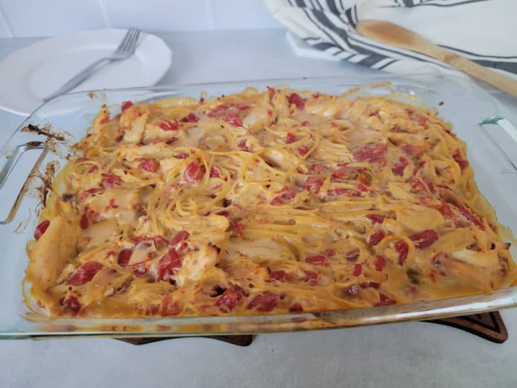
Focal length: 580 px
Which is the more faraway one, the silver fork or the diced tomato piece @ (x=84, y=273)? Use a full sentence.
Measured from the camera, the farther of the silver fork and the diced tomato piece @ (x=84, y=273) is the silver fork.
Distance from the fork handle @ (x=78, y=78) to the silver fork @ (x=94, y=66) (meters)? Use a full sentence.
The silver fork @ (x=94, y=66) and the fork handle @ (x=78, y=78) sit about 0.024 metres from each other.
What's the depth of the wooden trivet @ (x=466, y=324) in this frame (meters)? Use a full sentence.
Relative to the camera, the wooden trivet @ (x=466, y=324) sits at a depth of 0.417 metres.
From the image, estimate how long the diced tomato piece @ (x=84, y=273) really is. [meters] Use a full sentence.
In the real world, the longest dimension of the diced tomato piece @ (x=84, y=273) is about 0.028 metres.
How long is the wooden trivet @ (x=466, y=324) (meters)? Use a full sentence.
The length of the wooden trivet @ (x=466, y=324) is about 0.278 metres.
